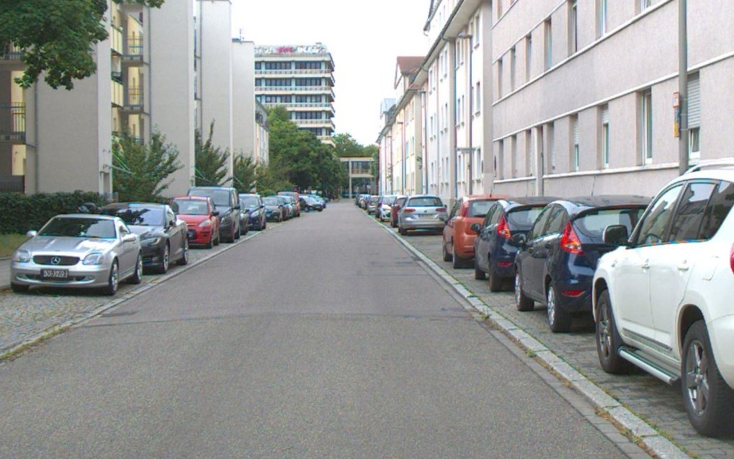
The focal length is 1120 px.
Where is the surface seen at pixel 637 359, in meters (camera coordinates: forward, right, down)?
(8.84, 2.15, 0.99)

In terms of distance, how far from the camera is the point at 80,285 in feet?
62.8

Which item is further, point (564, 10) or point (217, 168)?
point (217, 168)

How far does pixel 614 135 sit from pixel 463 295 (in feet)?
30.3

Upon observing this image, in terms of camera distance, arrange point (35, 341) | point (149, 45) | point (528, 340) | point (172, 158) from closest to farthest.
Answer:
point (528, 340) < point (35, 341) < point (172, 158) < point (149, 45)

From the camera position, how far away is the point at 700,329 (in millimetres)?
7149

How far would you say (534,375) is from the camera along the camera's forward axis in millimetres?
9744

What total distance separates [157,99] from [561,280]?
55.4 m

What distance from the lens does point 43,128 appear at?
41.3 m

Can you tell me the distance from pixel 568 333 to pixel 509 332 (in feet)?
2.64

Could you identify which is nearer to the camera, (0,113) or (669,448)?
(669,448)

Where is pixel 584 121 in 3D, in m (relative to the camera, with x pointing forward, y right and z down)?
(28.51, 5.59, -2.64)

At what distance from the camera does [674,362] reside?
8299mm

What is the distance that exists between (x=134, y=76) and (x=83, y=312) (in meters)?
55.0

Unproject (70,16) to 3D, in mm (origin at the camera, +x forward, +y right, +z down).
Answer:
(25913, -6767, -4647)

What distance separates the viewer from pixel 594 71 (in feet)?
89.9

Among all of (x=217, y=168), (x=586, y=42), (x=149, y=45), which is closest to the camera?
(x=586, y=42)

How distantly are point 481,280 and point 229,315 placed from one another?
6382 millimetres

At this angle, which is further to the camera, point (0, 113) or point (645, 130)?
point (0, 113)

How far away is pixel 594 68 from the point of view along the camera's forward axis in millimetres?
27414

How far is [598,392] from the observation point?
8.68 m

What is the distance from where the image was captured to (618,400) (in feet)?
27.2

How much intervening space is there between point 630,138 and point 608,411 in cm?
1672
